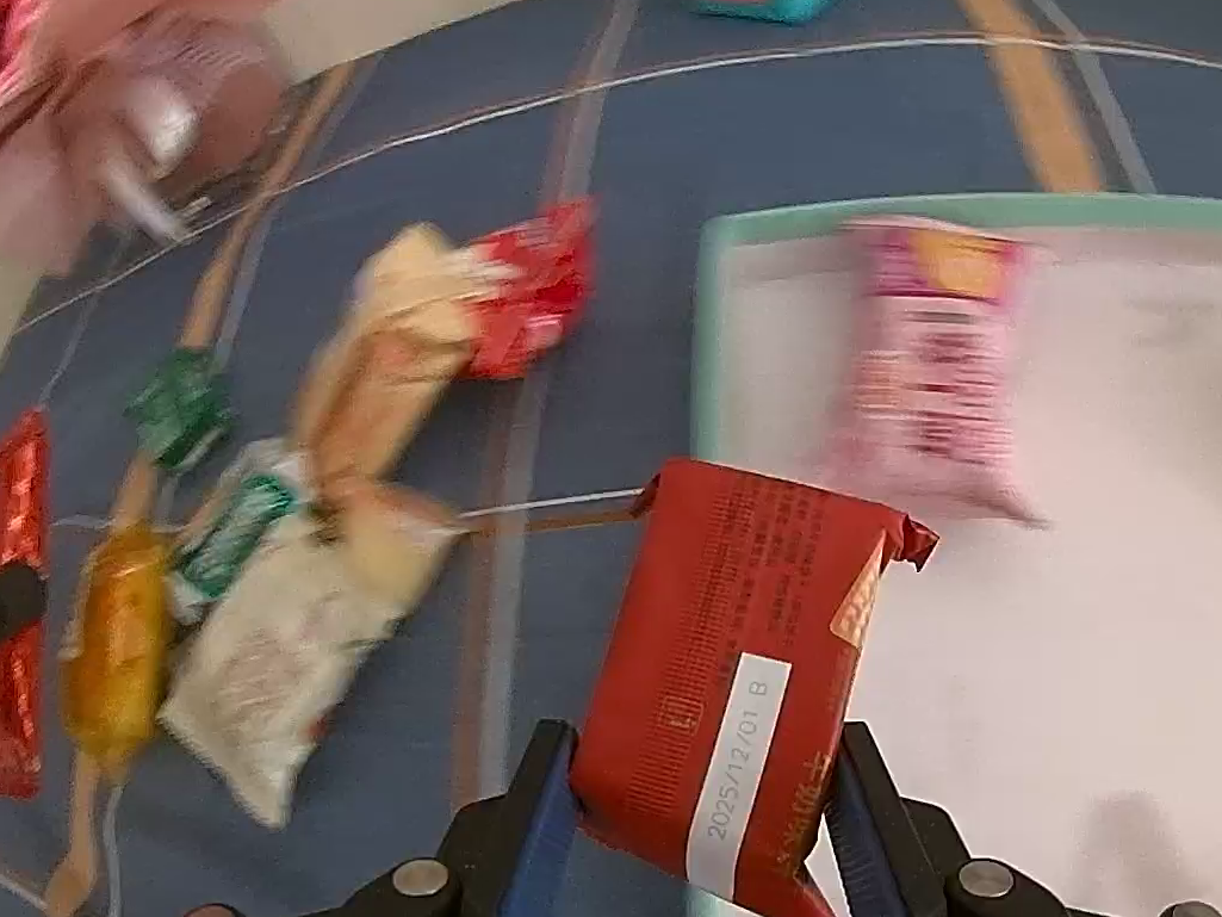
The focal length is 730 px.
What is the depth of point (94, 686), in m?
0.205
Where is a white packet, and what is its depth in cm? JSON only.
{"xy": [298, 637], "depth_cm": 19.6}
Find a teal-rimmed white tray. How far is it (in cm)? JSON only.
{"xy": [715, 327], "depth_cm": 20.3}
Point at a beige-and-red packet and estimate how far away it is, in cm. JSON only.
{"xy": [454, 314], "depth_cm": 20.2}
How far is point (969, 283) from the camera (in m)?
0.178
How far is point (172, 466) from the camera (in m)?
0.268
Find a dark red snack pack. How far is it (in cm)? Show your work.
Position in the image: (740, 658)
Edge pixels: (703, 891), (797, 482)
Apparent size = √((797 − 703)² + (891 − 482)²) = 420 px
Actual size ≈ 6.5 cm
Depth = focal length × actual size ÷ apparent size = 730 × 6.5 ÷ 420 = 11.3 cm
